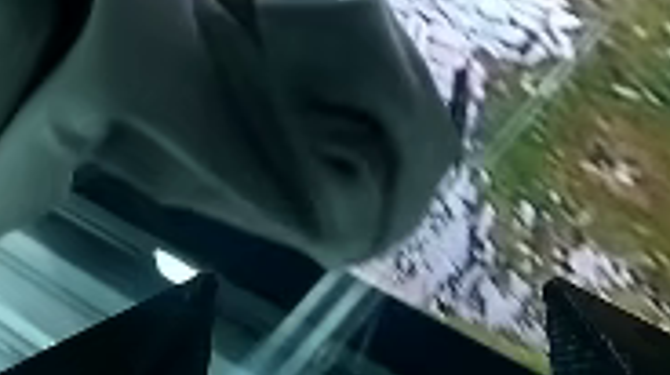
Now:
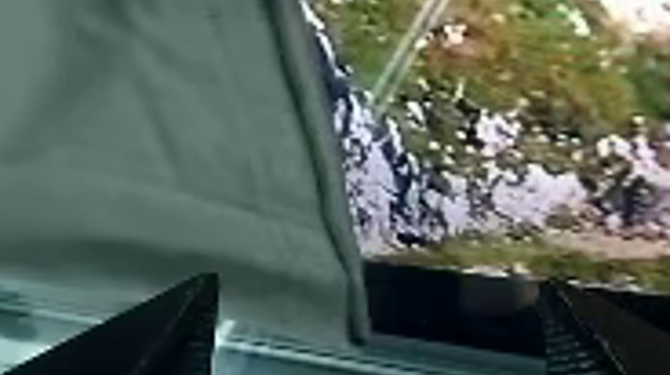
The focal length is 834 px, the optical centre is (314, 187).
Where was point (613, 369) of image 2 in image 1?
on the gripper
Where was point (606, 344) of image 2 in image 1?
on the gripper
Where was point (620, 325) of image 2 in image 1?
on the gripper
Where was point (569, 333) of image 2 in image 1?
on the gripper
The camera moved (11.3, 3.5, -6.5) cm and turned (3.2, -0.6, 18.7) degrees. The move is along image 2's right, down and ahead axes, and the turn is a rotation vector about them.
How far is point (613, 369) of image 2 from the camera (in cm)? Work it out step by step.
Same point in image 1: it moves with the camera, so can't triangulate
Depth ≈ 14.6 cm
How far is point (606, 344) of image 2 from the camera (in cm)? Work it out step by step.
Same point in image 1: it moves with the camera, so can't triangulate
Depth ≈ 14.9 cm
